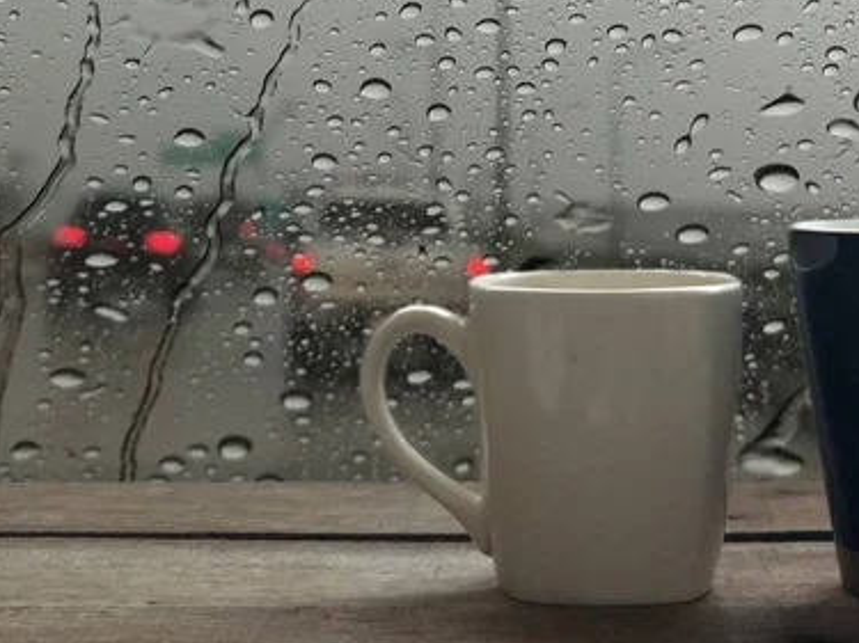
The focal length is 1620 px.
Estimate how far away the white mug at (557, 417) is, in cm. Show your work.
Edge pixels: (359, 384), (739, 384)
Actual size ≈ 13.7 cm
Apparent size = 739 − 359 = 380 px
Distance from the camera = focal length × actual size / apparent size = 1620 × 13.7 / 380 = 58.4 cm
